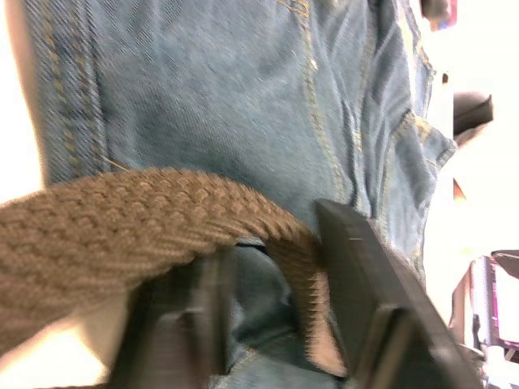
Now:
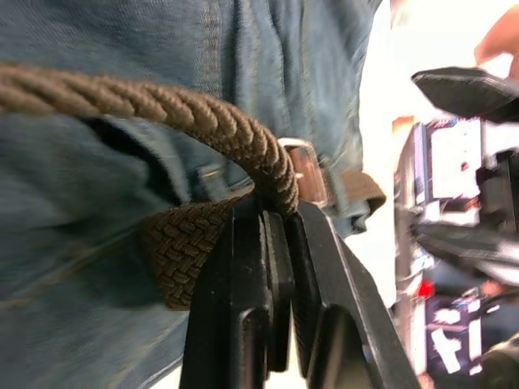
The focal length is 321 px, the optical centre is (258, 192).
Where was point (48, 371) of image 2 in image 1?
out of view
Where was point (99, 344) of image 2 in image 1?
out of view
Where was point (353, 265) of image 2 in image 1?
on the gripper
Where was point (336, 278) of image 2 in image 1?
on the gripper
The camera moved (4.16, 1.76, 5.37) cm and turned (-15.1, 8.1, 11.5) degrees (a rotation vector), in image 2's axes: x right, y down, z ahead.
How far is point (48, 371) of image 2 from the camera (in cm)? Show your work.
In image 1: out of view, so can't triangulate
Depth by eye ~ 10.0 cm
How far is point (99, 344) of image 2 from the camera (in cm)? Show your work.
In image 1: out of view, so can't triangulate
Depth by eye ~ 11.1 cm
